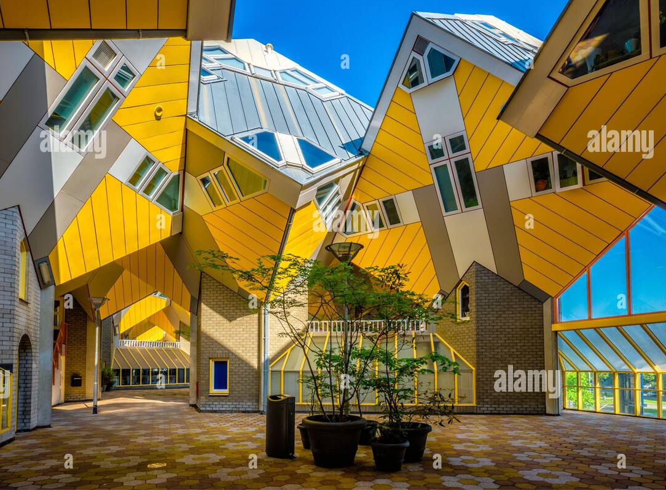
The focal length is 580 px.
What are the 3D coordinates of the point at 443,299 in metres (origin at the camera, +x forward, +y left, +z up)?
(17.91, -3.42, -1.68)

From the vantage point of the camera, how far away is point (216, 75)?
59.2 feet

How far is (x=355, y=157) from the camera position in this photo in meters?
16.2

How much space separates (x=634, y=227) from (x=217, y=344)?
40.5ft

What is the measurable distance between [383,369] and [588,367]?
6.64 metres

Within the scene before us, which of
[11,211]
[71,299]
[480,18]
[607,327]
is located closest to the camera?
[11,211]

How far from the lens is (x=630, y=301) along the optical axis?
587 inches

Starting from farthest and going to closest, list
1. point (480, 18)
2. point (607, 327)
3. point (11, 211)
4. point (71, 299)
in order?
point (71, 299) → point (480, 18) → point (607, 327) → point (11, 211)

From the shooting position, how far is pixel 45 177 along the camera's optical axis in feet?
38.9

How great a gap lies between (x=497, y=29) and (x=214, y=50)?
9920 millimetres

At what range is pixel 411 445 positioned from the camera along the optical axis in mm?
9122

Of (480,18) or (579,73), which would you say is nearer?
(579,73)

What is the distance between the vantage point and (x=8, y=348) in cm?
1186

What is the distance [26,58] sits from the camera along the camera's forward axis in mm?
9456

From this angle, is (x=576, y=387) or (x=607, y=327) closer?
(x=607, y=327)

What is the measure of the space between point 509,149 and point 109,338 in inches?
880

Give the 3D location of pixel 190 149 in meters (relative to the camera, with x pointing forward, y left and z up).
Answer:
(15.38, 3.75, 2.52)

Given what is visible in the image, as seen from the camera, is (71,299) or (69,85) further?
(71,299)

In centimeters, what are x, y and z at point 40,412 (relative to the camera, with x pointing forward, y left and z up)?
(1405, 701, -401)

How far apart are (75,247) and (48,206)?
71.8 inches

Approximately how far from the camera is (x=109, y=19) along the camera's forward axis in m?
5.63

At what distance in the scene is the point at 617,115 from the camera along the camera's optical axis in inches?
383

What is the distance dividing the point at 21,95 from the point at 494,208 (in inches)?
435
